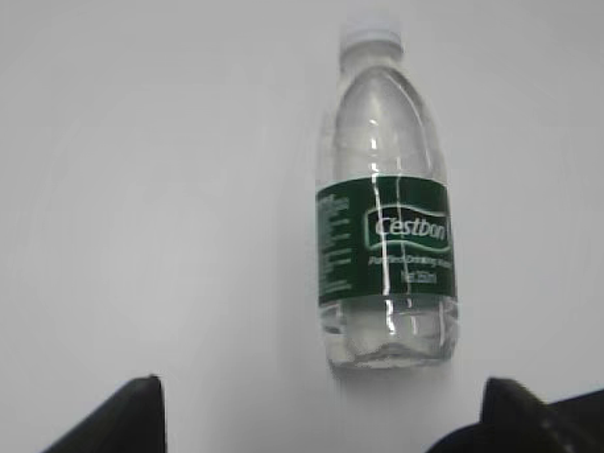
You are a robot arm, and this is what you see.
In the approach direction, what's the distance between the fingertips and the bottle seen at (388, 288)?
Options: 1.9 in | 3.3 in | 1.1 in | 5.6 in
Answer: 5.6 in
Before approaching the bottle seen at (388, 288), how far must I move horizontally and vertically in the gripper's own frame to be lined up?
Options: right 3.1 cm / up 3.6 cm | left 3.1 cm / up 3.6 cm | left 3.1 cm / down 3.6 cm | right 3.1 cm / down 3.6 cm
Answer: right 3.1 cm / down 3.6 cm
